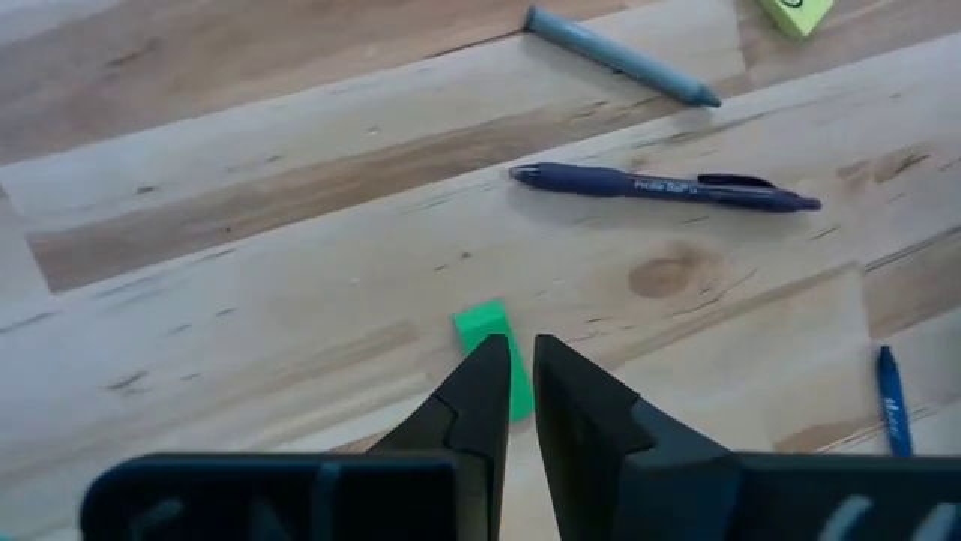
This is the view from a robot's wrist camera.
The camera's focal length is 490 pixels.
The side offset from the fingertips to the dark blue pen at (661,187) works out to 6.2 cm right.
The horizontal and vertical correction to target the grey stick at (619,57) is 4.3 cm right and 7.1 cm up.
The arm's lateral step to align the jaws with the small green eraser at (484,322) is 1.0 cm left.
From the lens, the dark blue pen at (661,187) is about 19.9 cm away.
The fingertips would draw even with the grey stick at (619,57) after a forward move of 11.4 cm.
Along where the gripper points, the separation between its tips and the small green eraser at (484,322) is 8.1 cm.
